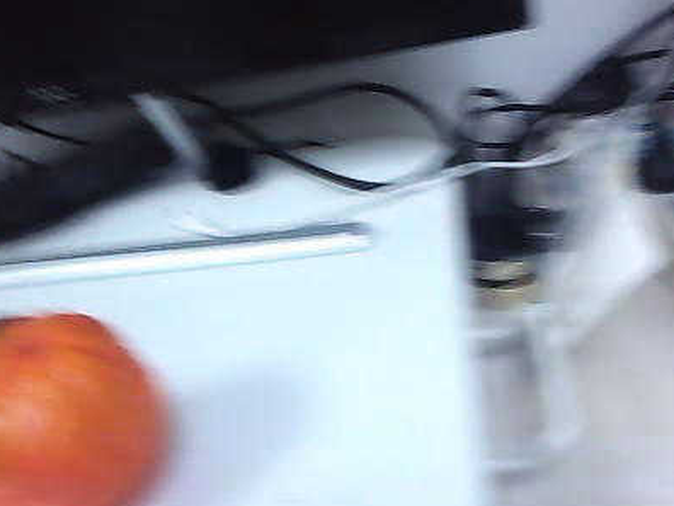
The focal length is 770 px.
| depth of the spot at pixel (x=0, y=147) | 62.7 centimetres |
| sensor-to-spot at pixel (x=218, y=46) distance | 41.6 centimetres |
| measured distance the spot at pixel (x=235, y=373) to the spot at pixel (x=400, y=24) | 19.6 centimetres |
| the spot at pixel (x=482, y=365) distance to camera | 38.9 centimetres |
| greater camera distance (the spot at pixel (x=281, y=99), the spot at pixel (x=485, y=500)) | The spot at pixel (x=281, y=99) |
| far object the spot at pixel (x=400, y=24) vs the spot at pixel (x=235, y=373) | The spot at pixel (x=400, y=24) |
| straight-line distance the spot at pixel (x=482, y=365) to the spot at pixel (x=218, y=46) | 21.8 centimetres |
